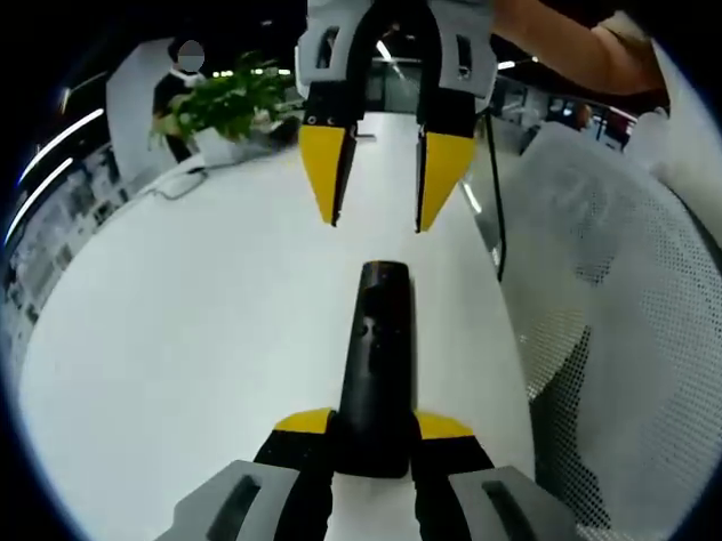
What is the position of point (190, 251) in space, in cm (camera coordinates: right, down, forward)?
(-22.1, -2.9, 25.6)

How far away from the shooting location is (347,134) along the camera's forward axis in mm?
95

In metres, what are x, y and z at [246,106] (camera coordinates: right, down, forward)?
(-0.288, -0.411, 0.449)

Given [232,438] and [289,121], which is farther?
[289,121]

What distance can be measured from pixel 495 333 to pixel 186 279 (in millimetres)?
300

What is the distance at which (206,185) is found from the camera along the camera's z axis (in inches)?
18.08

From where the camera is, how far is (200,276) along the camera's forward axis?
0.218m

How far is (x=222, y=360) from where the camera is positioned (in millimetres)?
148

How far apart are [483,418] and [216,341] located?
0.195m

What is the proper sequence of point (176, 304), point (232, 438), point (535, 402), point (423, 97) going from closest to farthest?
point (423, 97), point (232, 438), point (535, 402), point (176, 304)

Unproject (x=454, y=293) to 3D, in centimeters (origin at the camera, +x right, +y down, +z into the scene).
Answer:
(7.5, 1.8, 18.4)

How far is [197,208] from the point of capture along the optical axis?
1.185 ft

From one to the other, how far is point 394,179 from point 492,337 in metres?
0.293

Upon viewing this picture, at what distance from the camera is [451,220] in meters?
0.269

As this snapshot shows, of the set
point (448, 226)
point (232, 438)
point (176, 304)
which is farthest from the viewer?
point (448, 226)

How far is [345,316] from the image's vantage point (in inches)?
6.83

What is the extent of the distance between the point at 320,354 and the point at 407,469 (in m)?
0.091

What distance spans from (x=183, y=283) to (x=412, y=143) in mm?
610

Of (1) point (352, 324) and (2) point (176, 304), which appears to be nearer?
(1) point (352, 324)

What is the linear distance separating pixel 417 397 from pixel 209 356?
0.497 ft

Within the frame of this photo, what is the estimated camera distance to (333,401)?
0.127m

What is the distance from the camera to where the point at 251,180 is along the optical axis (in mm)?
421

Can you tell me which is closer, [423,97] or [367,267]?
[423,97]
